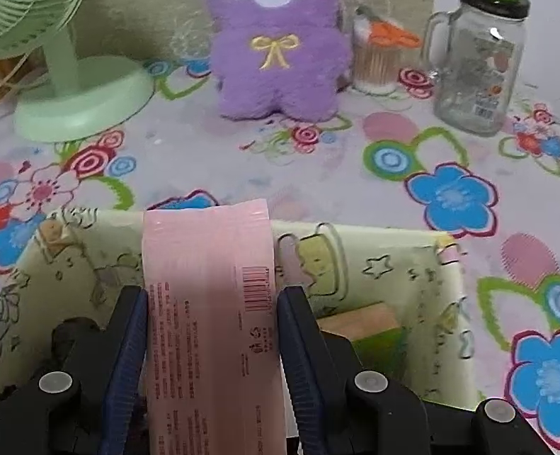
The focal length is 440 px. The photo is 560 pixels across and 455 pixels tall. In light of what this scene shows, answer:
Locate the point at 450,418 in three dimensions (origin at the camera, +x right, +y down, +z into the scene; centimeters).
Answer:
(3.6, 3.9, 7.8)

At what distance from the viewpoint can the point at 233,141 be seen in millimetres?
401

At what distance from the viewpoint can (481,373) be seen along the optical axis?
24.0 cm

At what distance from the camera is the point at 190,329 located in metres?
0.116

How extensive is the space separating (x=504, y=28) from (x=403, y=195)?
18.2cm

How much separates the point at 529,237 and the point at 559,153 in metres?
0.145

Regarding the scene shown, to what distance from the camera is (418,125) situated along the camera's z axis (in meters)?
0.415

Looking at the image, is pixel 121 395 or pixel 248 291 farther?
pixel 248 291

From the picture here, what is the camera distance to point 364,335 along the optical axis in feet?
0.636

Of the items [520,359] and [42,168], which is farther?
[42,168]

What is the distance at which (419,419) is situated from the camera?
0.072 metres

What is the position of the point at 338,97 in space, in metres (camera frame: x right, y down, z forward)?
(0.065, -0.137, 0.450)

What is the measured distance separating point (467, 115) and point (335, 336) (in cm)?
36.6

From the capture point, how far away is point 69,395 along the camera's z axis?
2.81 inches

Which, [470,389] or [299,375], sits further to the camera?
[470,389]

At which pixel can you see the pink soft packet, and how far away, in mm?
[207, 341], 116 mm

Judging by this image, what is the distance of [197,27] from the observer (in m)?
0.494

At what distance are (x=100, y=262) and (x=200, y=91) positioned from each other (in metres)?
0.304
